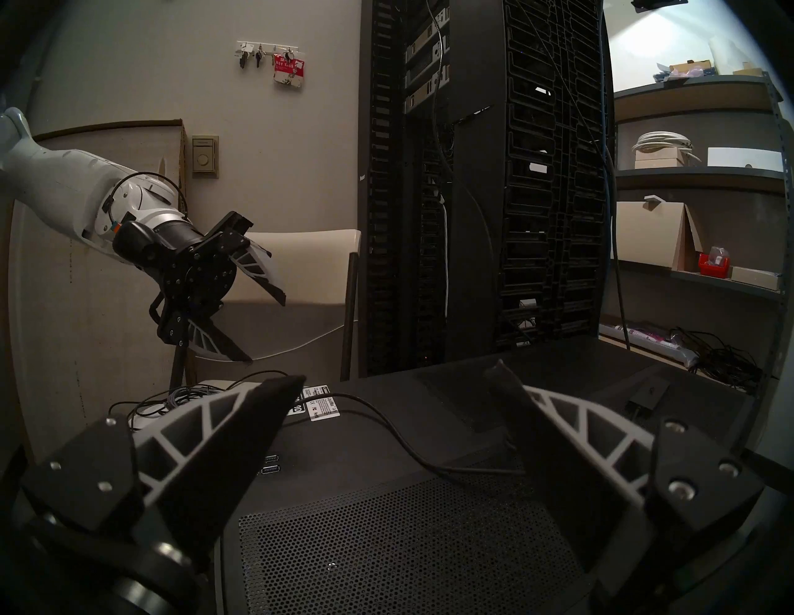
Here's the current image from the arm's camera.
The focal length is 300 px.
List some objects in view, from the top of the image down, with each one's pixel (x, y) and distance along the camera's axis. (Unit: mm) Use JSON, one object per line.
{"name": "white cable coil", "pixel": [651, 142], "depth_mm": 907}
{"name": "beige light switch", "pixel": [205, 148], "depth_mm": 907}
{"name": "cardboard box", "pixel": [670, 152], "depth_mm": 856}
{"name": "black server rack", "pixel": [498, 223], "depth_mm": 466}
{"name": "cardboard box", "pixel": [666, 234], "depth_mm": 952}
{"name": "beige chair", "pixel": [317, 268], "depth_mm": 818}

